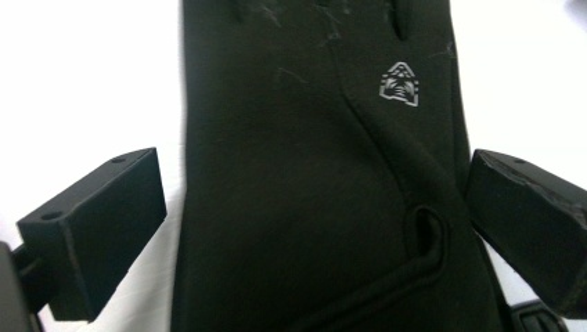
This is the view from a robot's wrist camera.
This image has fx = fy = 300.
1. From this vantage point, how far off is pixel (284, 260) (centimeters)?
8.5 centimeters
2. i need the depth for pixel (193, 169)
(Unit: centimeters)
9.6 centimeters
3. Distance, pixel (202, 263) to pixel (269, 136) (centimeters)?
4.5 centimeters
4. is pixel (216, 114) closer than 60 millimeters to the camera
no
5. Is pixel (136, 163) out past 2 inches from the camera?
yes
